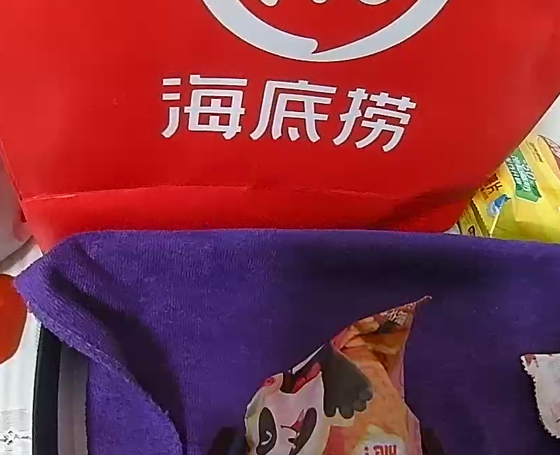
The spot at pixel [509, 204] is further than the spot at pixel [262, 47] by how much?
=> The spot at pixel [509, 204] sits 10.0 cm further back.
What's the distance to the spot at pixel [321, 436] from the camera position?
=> Its depth is about 8.6 cm.
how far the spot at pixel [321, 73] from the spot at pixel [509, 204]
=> Roughly 15.8 cm.
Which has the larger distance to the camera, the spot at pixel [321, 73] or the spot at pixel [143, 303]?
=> Probably the spot at pixel [143, 303].
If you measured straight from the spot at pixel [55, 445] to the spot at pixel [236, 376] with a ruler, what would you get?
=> Looks like 8.1 cm.
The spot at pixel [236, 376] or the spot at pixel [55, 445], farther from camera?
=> The spot at pixel [236, 376].
